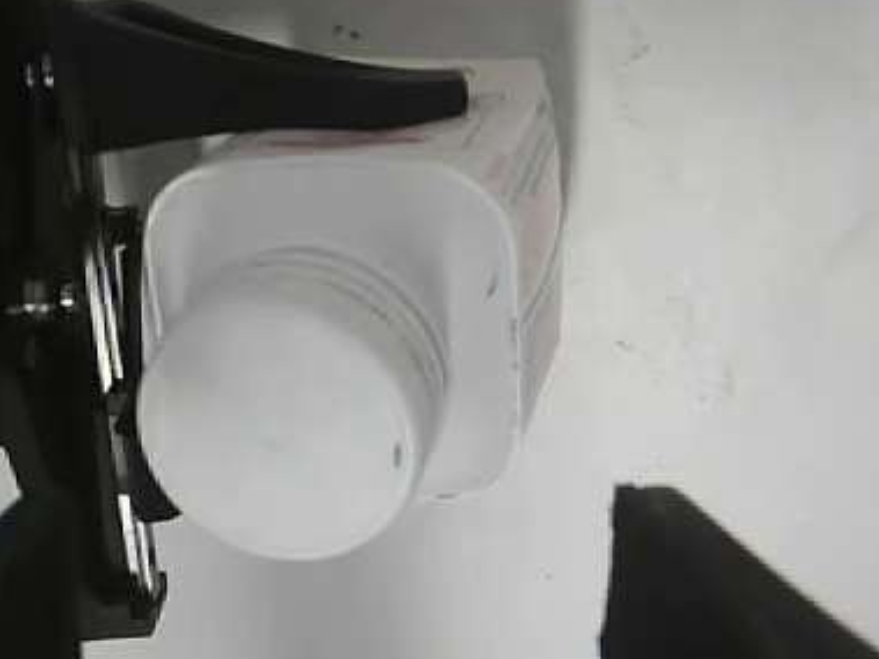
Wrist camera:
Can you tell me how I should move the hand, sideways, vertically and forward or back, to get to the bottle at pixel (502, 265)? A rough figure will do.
right: 0.02 m, up: 0.01 m and forward: 0.05 m
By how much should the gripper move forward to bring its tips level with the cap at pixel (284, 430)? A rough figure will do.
0.03 m
